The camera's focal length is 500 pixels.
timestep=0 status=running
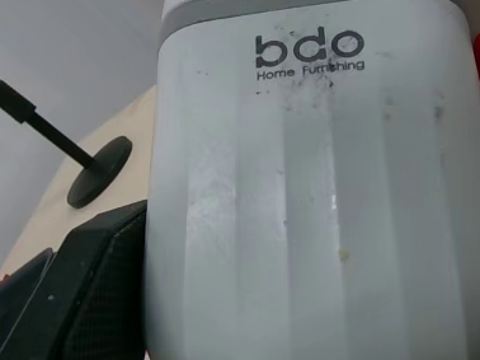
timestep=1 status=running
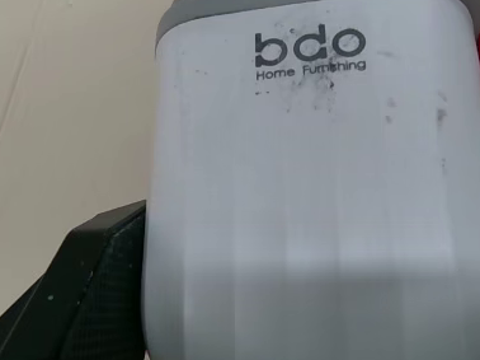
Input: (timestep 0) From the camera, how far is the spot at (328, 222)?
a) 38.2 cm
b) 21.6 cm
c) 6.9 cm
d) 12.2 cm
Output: c
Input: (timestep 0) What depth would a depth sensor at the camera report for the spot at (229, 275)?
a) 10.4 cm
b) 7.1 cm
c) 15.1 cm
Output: b
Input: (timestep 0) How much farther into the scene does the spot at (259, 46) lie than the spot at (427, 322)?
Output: 2.3 cm
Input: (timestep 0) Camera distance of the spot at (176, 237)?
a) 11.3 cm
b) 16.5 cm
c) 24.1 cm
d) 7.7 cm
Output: d
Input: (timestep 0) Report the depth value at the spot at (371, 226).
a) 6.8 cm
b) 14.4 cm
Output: a
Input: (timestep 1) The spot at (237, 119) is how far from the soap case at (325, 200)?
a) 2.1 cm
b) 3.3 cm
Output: a
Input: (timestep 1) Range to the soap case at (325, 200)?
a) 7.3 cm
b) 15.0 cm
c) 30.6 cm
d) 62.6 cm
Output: a
